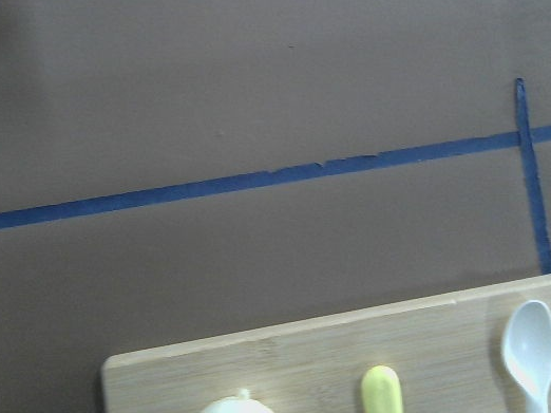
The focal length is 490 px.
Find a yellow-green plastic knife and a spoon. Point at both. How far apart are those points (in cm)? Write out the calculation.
Yellow-green plastic knife: pixel (380, 386), depth ≈ 28.1 cm
Spoon: pixel (530, 339), depth ≈ 29.3 cm
Difference across the image ≈ 9.6 cm
Depth difference = 29.3 − 28.1 = 1.2 cm
Total distance = √(difference across the image² + depth difference²) = √(9.6² + 1.2²) = 9.7 cm
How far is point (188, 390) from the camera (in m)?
0.29
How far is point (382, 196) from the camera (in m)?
0.31
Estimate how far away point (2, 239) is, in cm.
30.3
